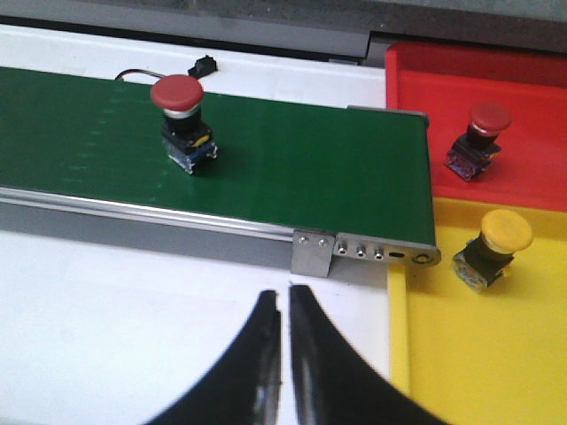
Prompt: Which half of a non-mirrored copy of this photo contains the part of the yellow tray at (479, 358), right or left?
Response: right

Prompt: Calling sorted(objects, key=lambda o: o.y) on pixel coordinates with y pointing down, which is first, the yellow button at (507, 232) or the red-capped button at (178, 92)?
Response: the red-capped button

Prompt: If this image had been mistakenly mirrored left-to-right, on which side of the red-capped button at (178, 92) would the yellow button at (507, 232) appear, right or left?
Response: left

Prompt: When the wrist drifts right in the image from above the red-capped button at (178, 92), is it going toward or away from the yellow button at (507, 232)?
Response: toward

